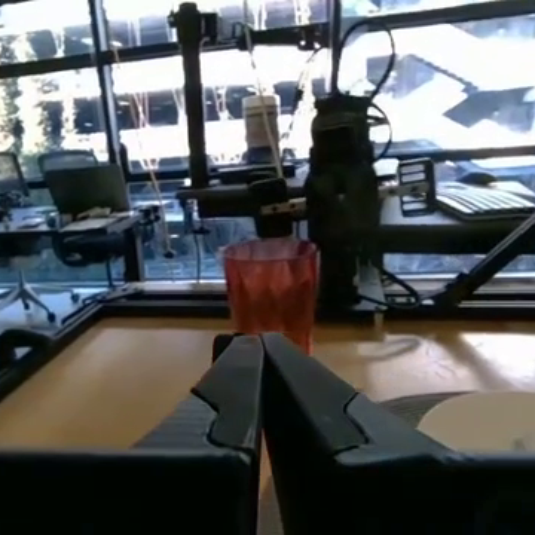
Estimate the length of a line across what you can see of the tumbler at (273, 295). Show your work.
Physical span ~ 8.4 cm
Endpoints: (228, 295), (315, 295)
Span in the image = 315 - 228 = 87 px
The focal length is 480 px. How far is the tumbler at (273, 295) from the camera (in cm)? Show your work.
Depth = focal length * physical span / span in the image = 480 * 8.4 / 87 = 46.3 cm
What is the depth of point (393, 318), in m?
0.653
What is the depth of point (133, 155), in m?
3.242
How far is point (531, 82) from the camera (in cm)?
261.2
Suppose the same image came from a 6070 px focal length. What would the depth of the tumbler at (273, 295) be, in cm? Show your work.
Depth = focal length * physical span / span in the image = 6070 * 8.4 / 87 = 586.1 cm
